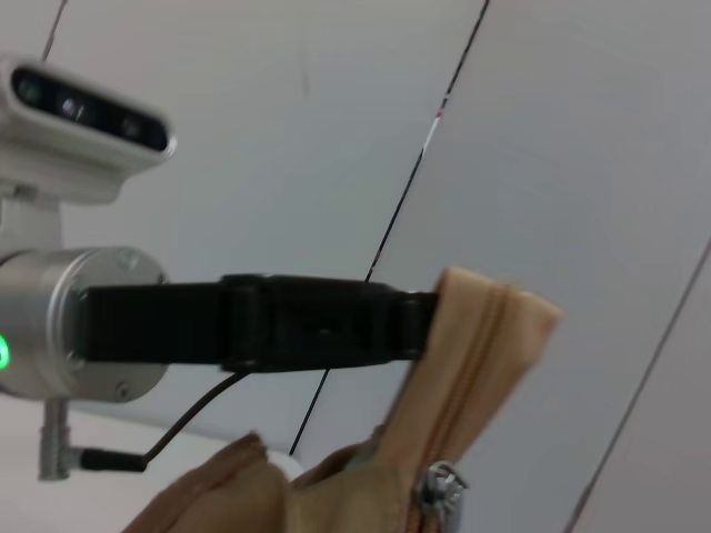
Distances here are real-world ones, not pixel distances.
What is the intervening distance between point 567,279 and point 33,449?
0.48m

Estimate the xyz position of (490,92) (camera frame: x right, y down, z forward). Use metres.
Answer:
(0.135, -0.187, 0.718)

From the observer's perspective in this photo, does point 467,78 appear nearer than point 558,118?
No

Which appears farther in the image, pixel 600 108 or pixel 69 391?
pixel 600 108

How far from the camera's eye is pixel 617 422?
472 mm

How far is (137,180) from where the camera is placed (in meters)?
0.69

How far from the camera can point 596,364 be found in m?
0.50

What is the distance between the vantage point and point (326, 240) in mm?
782

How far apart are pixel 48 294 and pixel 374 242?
2.043ft

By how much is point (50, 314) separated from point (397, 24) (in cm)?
63.1

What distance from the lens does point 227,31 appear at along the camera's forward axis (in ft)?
2.23

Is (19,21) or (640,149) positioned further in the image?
(19,21)

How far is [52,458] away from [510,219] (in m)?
0.49

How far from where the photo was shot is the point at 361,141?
76.4 cm

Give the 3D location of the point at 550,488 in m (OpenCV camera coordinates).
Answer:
(0.139, 0.163, 0.503)

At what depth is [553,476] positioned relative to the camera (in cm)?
50.3

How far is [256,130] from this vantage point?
0.72 meters
